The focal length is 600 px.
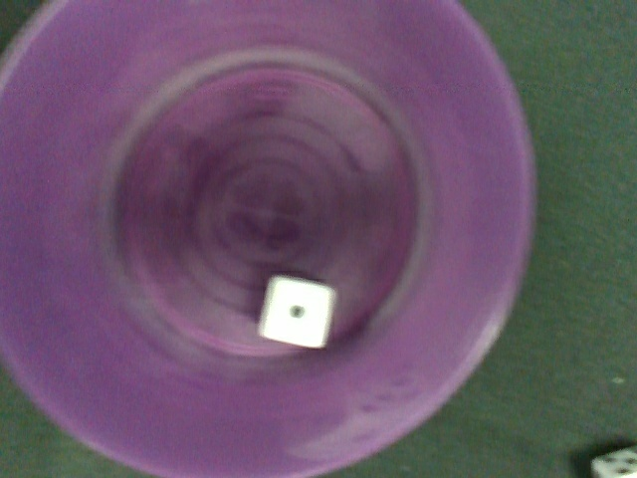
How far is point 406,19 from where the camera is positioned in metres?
0.14

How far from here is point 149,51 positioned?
166mm

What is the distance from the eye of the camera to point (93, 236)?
16.8 centimetres

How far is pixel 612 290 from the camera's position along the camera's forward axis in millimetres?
170

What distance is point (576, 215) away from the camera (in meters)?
0.17

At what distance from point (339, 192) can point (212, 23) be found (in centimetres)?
5.8

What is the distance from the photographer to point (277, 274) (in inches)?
6.70

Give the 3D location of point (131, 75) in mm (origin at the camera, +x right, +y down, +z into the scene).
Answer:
(-52, -46, 168)

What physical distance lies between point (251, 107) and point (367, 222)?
1.82 inches

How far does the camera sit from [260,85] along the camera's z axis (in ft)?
0.56

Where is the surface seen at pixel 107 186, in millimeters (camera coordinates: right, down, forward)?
(-59, -15, 170)

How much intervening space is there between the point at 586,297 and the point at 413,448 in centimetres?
6.4

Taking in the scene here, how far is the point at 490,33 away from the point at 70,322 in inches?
5.40

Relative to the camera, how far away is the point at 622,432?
0.557ft

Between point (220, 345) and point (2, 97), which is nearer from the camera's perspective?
point (2, 97)

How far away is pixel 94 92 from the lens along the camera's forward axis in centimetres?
16.5

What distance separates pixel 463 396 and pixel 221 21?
0.12m

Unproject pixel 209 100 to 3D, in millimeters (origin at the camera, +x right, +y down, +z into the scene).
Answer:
(-31, -39, 171)

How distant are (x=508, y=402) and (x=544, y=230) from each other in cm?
4.9

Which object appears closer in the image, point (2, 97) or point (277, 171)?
point (2, 97)
